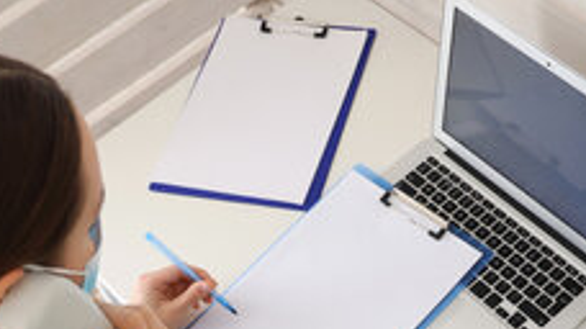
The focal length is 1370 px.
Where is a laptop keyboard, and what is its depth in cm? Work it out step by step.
Position in the image: (512, 248)
Opposite edges: (417, 165), (559, 312)
Span in the image = √((559 − 417)² + (312 − 165)²) = 204 px
True span ≈ 24.3 cm
Distance = focal length × true span / span in the image = 1370 × 24.3 / 204 = 163.2 cm
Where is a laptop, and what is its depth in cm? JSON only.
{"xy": [525, 196], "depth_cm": 164.7}
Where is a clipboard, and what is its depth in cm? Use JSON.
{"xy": [337, 296], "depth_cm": 164.1}
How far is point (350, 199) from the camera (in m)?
1.710
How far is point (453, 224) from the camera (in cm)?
167.4
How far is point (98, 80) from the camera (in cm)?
217.6
